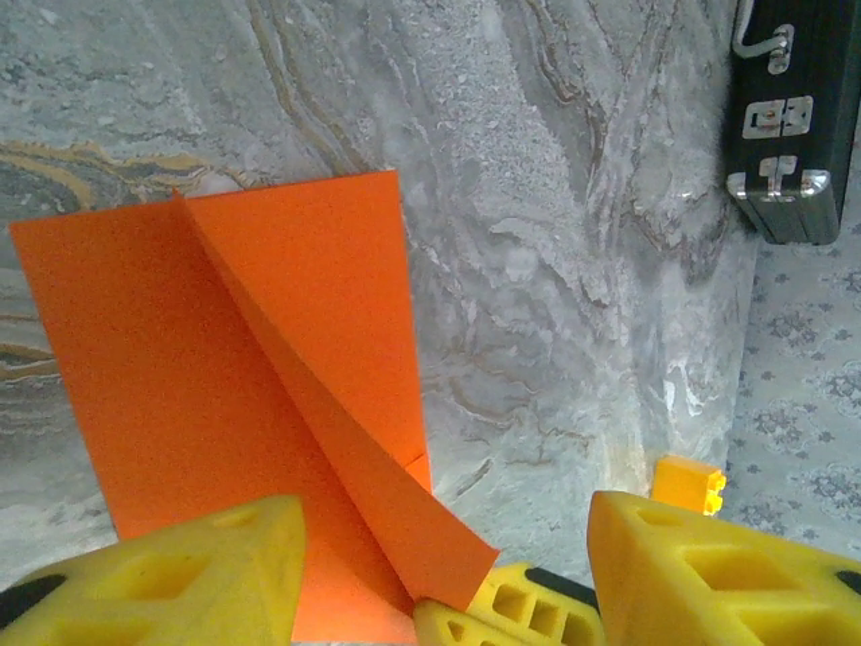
Prompt: How far must I translate sideways so my jaws align with the paper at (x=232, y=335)?
Response: Close to 53 millimetres left.

Prompt: How far must I translate sideways so my jaws align with the black case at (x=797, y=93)?
Response: Close to 250 millimetres right.

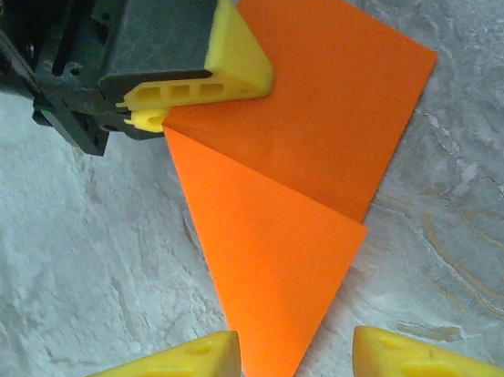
Prompt: How far must I translate sideways so my jaws align with the paper at (x=280, y=170)?
Response: Close to 6 millimetres left.

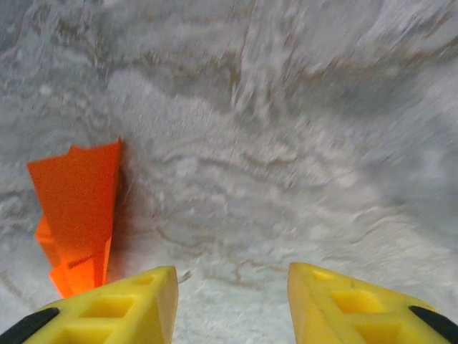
Prompt: How far must I translate sideways so my jaws align with the pointed paper plane at (x=75, y=183)?
Response: Close to 137 millimetres left.

